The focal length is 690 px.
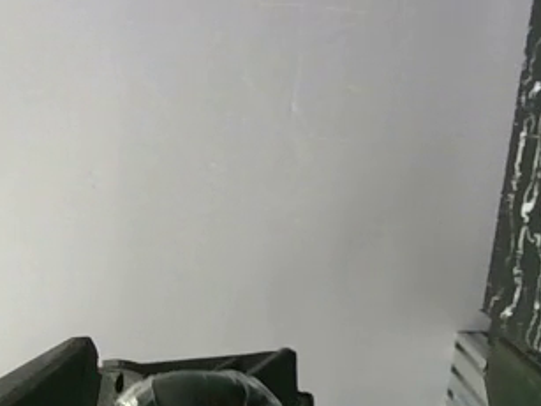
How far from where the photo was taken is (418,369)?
778 millimetres

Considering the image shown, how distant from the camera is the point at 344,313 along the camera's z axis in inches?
29.68

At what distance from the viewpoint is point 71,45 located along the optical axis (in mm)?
669

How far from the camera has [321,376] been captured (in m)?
0.768

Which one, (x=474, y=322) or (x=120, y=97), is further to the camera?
(x=474, y=322)

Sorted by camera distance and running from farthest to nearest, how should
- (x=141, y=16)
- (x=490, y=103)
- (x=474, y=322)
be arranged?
1. (x=474, y=322)
2. (x=490, y=103)
3. (x=141, y=16)

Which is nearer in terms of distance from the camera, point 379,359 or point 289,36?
point 289,36

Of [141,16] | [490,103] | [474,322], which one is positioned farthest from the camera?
[474,322]

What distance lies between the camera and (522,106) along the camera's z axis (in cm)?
65.9

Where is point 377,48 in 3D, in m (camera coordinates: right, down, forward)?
(0.107, -0.152, 0.697)

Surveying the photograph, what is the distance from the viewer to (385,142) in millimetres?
718

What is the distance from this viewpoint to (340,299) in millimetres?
750

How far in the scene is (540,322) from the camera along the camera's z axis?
0.589 metres

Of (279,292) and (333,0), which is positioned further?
(279,292)

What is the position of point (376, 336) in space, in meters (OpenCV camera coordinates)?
(0.119, 0.149, 0.763)

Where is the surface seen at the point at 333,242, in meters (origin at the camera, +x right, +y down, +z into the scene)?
(0.068, 0.043, 0.736)

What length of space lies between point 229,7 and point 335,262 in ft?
0.915

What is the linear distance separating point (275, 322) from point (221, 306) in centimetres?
6.3

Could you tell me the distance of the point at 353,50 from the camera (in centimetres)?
69.6

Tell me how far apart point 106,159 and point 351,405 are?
38.5 cm

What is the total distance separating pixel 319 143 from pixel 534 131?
208 mm

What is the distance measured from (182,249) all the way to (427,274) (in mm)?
268

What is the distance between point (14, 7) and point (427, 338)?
0.541m
